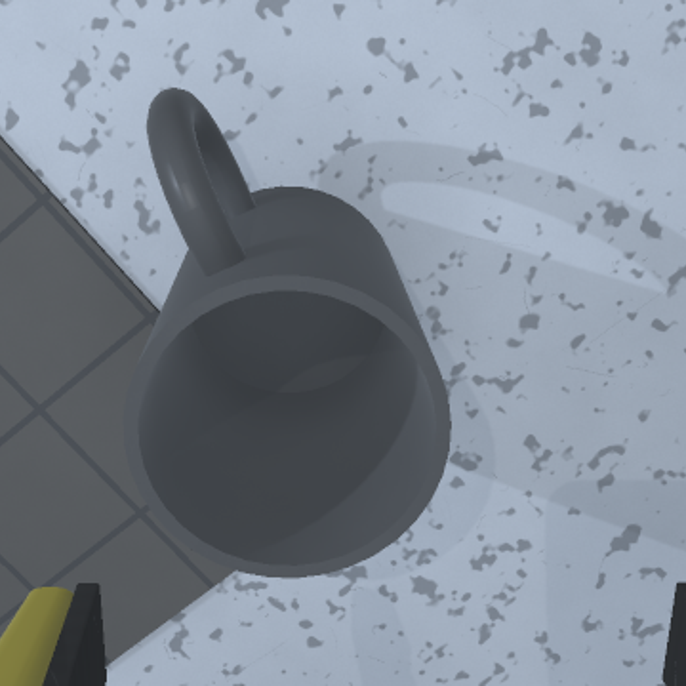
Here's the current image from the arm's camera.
- Is the mug left or right of the robot hand?
- left
- what is distance of the mug to the camera
- 0.302 m
- Going 0.3 m along the direction the fingers point: short of the spot at pixel (473, 545) still?
- no
- How much farther forward along the tool axis is the spot at pixel (650, 603) than the fingertips?
- 0.196 m
- How much do the fingers need to go left or right to get in line with the spot at pixel (473, 545)?
- right by 0.051 m
- Is the spot at pixel (650, 603) on the left or right of the gripper as seen in the photo?
- right
